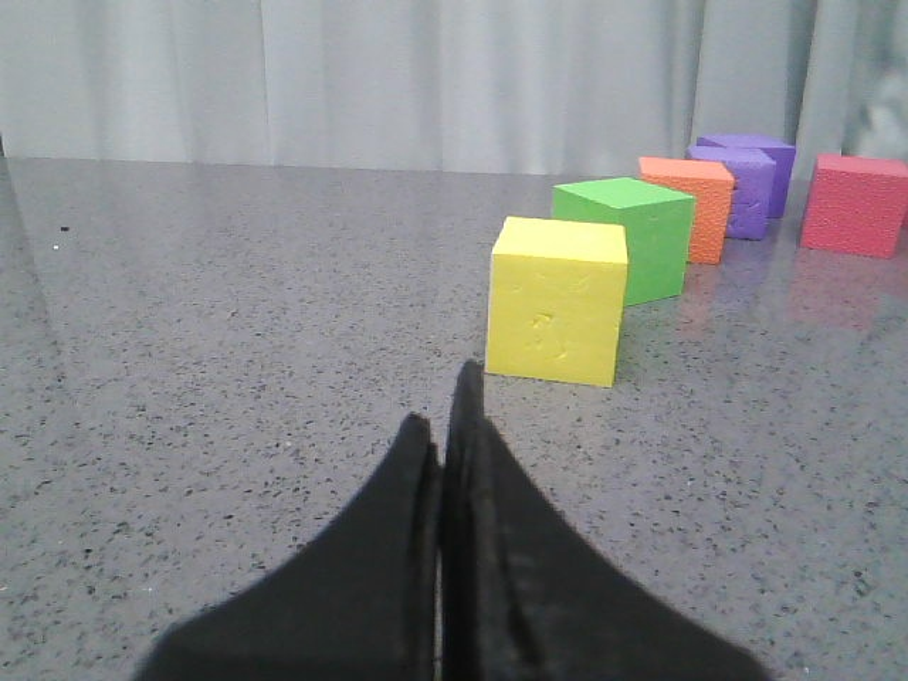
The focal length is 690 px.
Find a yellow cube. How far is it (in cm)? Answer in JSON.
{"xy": [559, 273], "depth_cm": 30.7}
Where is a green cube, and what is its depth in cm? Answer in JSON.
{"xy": [654, 213], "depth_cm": 39.8}
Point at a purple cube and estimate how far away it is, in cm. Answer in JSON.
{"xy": [773, 148], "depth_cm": 58.0}
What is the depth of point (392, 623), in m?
0.061
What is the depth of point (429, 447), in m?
0.110
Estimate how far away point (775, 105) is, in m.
0.712
